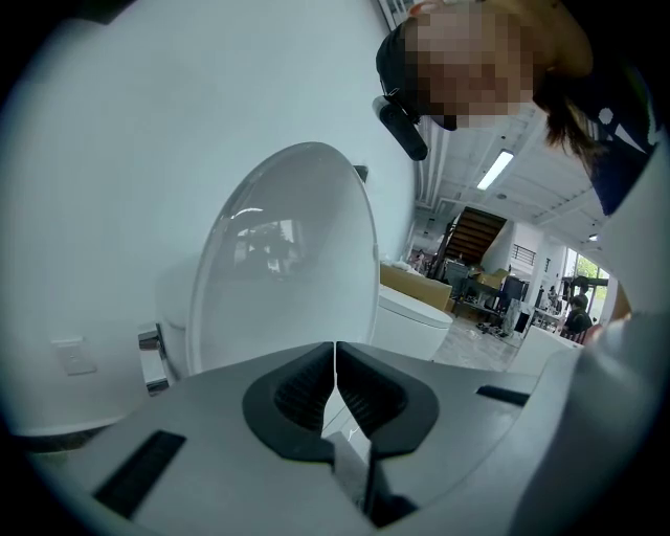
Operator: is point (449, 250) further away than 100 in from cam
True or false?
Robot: True
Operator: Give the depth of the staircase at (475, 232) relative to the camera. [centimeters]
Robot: 381.1 cm
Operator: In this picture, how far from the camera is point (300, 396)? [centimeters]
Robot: 6.7 cm
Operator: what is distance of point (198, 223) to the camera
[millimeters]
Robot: 316 mm
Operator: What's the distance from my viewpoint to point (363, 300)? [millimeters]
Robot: 348 mm
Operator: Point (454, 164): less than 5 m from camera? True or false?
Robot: True
